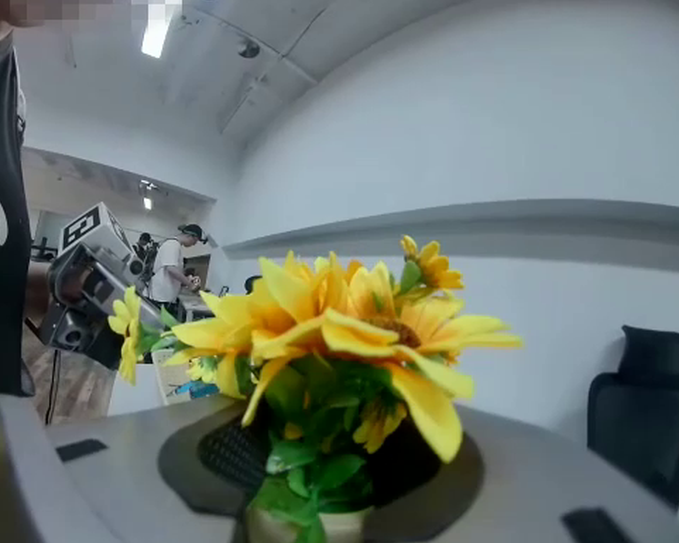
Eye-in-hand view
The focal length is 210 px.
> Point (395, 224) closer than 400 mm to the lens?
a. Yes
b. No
b. No
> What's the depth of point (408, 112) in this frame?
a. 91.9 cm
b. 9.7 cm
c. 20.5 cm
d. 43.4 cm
a. 91.9 cm
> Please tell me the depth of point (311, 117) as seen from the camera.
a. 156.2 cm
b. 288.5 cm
a. 156.2 cm
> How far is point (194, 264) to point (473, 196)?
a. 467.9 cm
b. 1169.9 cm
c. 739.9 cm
a. 467.9 cm
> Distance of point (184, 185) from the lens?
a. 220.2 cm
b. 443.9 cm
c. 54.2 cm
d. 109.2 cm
a. 220.2 cm
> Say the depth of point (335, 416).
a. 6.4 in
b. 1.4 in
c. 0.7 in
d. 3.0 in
d. 3.0 in
